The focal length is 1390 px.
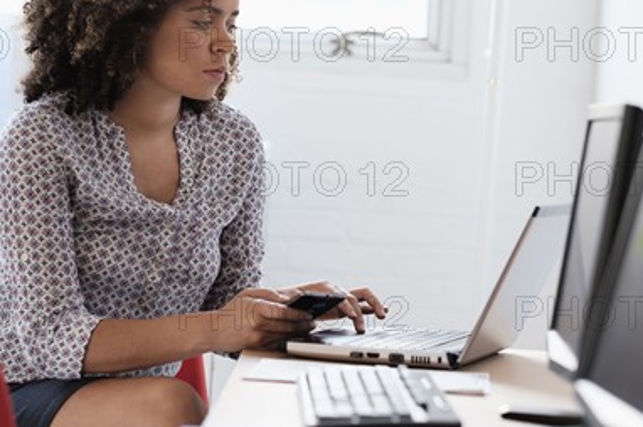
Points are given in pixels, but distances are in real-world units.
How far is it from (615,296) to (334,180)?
6.41 feet

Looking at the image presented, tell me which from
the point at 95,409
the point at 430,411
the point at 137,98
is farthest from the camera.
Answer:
the point at 137,98

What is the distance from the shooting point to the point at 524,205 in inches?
124

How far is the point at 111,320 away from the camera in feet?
6.27

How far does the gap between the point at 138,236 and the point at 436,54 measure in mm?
1363

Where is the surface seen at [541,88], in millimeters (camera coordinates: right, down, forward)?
(499, -285, 3159)

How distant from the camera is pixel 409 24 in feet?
10.8

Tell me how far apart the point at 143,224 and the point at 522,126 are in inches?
52.3

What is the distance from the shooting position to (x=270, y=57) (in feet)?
10.5

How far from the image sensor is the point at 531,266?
1.90 m

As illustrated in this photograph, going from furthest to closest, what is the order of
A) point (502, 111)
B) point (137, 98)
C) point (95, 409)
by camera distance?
point (502, 111) → point (137, 98) → point (95, 409)

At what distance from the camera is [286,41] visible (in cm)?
324

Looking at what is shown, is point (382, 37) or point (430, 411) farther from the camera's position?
point (382, 37)

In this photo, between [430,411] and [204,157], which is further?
[204,157]

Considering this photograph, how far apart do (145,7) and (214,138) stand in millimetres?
238

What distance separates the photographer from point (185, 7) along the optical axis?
215cm

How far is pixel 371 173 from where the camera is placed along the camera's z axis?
126 inches

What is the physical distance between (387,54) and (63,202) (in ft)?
4.66

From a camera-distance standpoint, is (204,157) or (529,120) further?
(529,120)

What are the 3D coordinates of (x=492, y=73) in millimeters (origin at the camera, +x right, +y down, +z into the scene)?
(388, -319, 3157)

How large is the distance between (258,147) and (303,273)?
98 centimetres

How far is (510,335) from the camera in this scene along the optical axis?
202 centimetres

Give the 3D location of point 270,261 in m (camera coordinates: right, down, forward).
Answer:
(-0.12, 0.11, 3.22)
